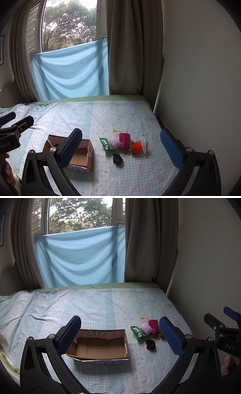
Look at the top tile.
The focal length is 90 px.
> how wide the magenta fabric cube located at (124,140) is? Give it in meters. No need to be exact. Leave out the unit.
0.07
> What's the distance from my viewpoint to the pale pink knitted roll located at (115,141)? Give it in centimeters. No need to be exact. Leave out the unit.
51
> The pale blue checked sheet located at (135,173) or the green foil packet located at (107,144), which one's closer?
pale blue checked sheet
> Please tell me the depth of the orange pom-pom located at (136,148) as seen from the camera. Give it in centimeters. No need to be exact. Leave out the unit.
48
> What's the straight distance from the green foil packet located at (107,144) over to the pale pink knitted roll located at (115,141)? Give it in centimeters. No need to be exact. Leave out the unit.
5
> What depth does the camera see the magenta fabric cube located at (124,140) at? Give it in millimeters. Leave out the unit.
521
